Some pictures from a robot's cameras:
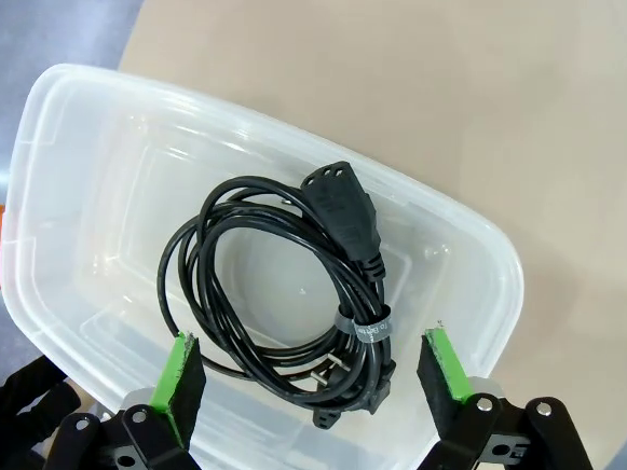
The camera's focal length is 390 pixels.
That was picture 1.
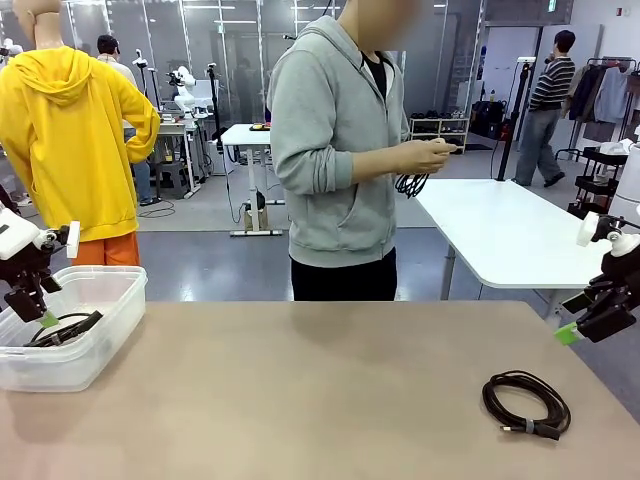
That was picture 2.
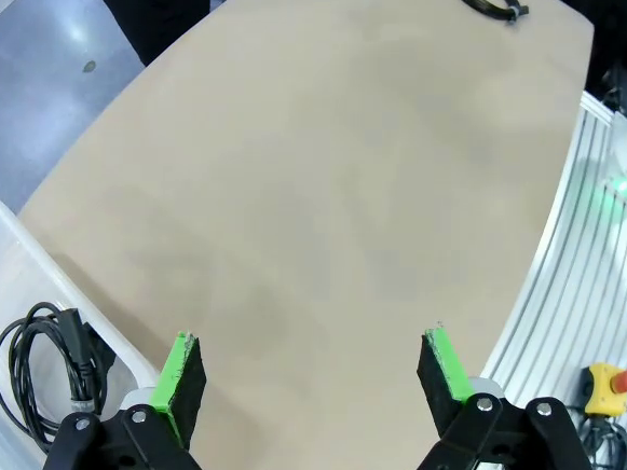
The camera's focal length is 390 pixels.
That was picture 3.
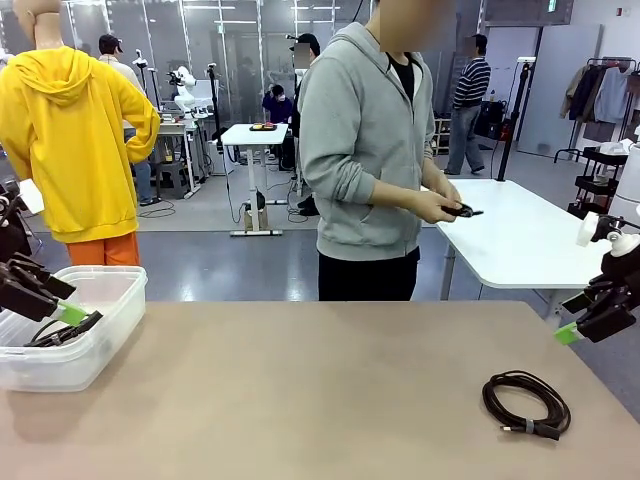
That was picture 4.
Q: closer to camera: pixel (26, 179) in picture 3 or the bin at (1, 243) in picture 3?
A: the bin at (1, 243) in picture 3
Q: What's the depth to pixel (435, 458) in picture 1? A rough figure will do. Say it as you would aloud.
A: eight centimetres
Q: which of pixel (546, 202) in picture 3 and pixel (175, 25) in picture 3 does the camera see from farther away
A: pixel (175, 25) in picture 3
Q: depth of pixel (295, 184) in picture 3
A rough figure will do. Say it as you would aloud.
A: forty-five centimetres
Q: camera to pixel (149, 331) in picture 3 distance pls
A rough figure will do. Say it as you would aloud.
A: thirty-nine centimetres
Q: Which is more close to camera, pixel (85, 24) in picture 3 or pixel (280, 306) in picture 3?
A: pixel (280, 306) in picture 3
